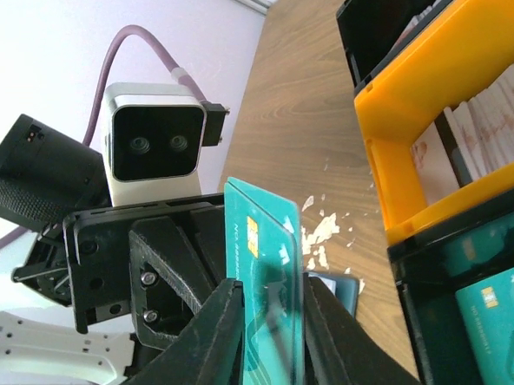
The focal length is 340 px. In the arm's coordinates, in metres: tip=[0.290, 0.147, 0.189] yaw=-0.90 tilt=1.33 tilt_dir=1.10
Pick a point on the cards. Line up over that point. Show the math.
Cards: at (266, 256)
Going straight down, the gripper lands at: (272, 294)
Gap right in the image ≈ 0.004 m
Gap up in the image ≈ 0.010 m
Image right, in the arm's axes = (cos(yaw), sin(yaw)) = (cos(-0.90), sin(-0.90)) = (0.622, -0.783)
Image up, in the arm's axes = (-sin(yaw), cos(yaw)) = (0.783, 0.622)
Move = gap right × image right + gap up × image up = 0.004 × (0.622, -0.783) + 0.010 × (0.783, 0.622) = (0.010, 0.003) m
New position = tip + move = (0.290, 0.147) + (0.010, 0.003) = (0.300, 0.150) m
Length of the move = √(0.010² + 0.003²) = 0.010 m
Already lined up (within 0.02 m)? 0.010 < 0.02, so yes
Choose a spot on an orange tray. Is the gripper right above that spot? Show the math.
Orange tray: at (399, 142)
Going straight down, the gripper lands at: (272, 294)
Gap right in the image ≈ -0.050 m, ignoring height (the point only appears right of the landing spot because of the viewpoint)
Gap up in the image ≈ 0.164 m
Image right, in the arm's axes = (cos(yaw), sin(yaw)) = (cos(-0.90), sin(-0.90)) = (0.622, -0.783)
Image up, in the arm's axes = (-sin(yaw), cos(yaw)) = (0.783, 0.622)
Move = gap right × image right + gap up × image up = -0.050 × (0.622, -0.783) + 0.164 × (0.783, 0.622) = (0.097, 0.141) m
New position = tip + move = (0.290, 0.147) + (0.097, 0.141) = (0.387, 0.288) m
Length of the move = √(0.097² + 0.141²) = 0.171 m
Lined up (within 0.02 m)? 0.171 ≥ 0.02, so no
